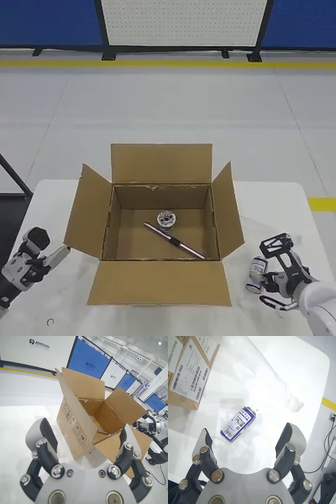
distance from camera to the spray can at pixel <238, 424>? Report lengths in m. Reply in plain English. The spray can at pixel <238, 424> sits 0.185 m from the camera.
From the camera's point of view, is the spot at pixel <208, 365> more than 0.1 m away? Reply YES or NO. YES
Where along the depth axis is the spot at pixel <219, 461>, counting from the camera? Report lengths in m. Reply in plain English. In camera coordinates, the spot at pixel <219, 461> has a depth of 0.226 m.
